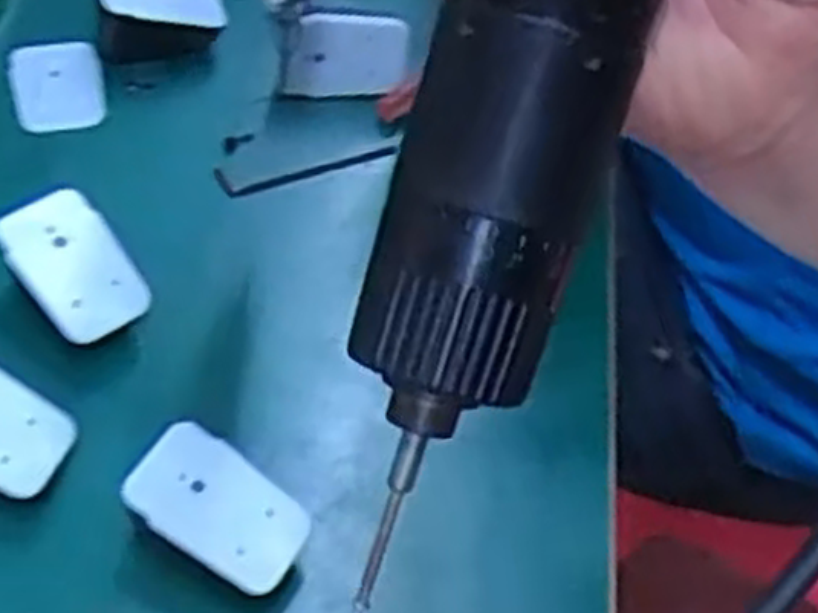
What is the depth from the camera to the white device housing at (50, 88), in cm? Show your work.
Edges: (9, 87), (105, 88)
Actual size across the line of sight: about 5.3 cm
Size in pixels = sqrt((105 - 9)^2 + (88 - 87)^2) = 96 px
Focal length: about 1220 px
Depth = focal length * actual size / size in pixels = 1220 * 5.3 / 96 = 67.4 cm
